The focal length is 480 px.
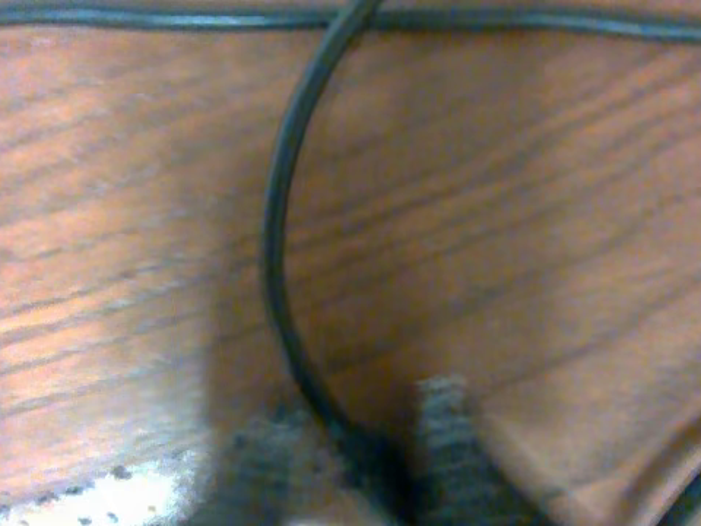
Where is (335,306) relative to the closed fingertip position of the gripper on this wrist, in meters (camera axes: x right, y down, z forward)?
(-0.004, -0.025, 0.006)

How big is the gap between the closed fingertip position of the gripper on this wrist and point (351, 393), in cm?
0.9

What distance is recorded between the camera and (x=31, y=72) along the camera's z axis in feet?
0.328

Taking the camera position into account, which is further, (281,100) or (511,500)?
(281,100)

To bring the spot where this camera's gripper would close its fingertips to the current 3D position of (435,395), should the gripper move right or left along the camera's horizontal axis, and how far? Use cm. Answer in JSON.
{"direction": "right", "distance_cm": 1.8}

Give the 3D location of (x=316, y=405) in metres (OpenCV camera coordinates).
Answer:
(-0.007, 0.030, 0.101)

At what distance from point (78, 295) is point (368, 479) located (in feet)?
0.240

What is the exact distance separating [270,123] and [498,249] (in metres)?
0.055

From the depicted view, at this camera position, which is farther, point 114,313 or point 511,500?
point 114,313

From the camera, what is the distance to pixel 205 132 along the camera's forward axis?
100 mm

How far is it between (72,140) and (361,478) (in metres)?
0.094

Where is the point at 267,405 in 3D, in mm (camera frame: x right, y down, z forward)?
(-18, 30, 101)

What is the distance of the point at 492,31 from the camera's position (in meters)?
0.100

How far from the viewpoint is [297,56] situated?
10.0 cm

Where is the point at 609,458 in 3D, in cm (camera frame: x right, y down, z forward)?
(5.6, 4.2, 10.1)

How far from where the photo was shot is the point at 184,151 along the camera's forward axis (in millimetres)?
100

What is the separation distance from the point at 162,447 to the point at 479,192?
3.42 inches

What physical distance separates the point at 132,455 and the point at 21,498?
26 mm

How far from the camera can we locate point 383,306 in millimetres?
101

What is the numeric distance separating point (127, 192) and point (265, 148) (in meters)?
0.031

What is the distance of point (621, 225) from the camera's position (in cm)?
10.0

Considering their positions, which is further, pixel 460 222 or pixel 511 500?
pixel 460 222

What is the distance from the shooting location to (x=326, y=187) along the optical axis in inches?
3.95

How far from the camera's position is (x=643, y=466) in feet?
0.332
